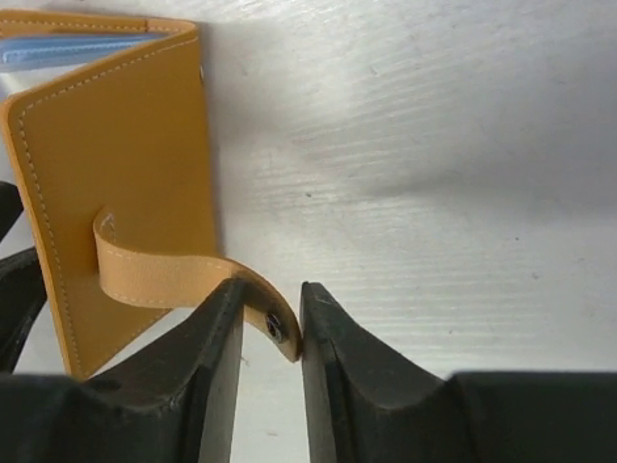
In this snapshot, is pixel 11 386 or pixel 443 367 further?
pixel 443 367

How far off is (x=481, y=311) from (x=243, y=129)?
0.109 meters

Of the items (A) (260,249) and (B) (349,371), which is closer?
(B) (349,371)

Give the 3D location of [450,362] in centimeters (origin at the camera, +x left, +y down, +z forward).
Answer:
(-5.6, 5.2, 20.7)

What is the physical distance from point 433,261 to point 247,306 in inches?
2.96

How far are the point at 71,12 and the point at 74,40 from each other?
0.100ft

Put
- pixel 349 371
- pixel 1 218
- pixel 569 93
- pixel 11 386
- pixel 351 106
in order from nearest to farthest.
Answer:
pixel 11 386 → pixel 349 371 → pixel 569 93 → pixel 351 106 → pixel 1 218

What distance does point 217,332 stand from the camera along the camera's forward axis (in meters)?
0.102

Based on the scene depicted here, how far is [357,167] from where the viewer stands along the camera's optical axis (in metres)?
0.180

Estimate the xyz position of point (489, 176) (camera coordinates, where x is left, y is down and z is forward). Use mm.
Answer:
(-57, -17, 166)

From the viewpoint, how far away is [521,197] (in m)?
0.166

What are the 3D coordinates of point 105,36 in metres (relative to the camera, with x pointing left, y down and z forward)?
(0.069, -0.067, 0.171)

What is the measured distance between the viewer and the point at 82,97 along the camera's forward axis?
136mm

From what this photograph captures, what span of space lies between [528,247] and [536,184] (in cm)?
2.2

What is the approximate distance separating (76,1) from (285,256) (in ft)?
0.407

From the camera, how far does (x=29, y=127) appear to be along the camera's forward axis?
12.3cm

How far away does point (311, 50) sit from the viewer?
0.165m

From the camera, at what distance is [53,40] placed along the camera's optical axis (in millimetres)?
165

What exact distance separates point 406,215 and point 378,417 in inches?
5.00

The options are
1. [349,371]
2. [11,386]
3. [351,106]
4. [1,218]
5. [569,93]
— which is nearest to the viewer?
[11,386]

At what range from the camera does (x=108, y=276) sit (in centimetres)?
14.8

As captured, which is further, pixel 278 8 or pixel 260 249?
pixel 260 249

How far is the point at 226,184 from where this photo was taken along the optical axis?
0.660ft
